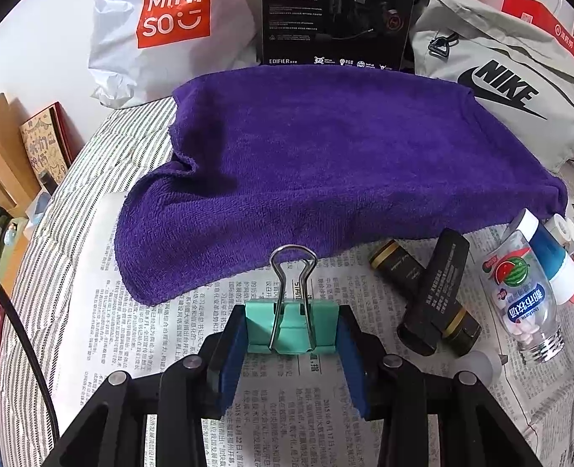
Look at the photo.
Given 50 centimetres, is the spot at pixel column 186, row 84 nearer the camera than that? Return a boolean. True
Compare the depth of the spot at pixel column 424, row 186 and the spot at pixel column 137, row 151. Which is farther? The spot at pixel column 137, row 151.
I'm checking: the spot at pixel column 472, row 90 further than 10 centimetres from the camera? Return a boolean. True
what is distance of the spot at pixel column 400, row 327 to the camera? About 10.0 centimetres.
